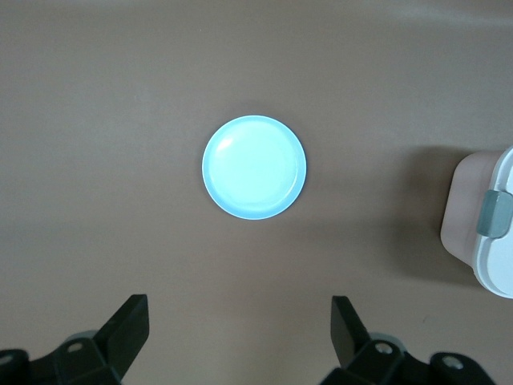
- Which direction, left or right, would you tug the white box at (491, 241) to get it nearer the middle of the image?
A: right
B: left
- B
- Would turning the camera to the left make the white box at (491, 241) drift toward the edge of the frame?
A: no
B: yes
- B
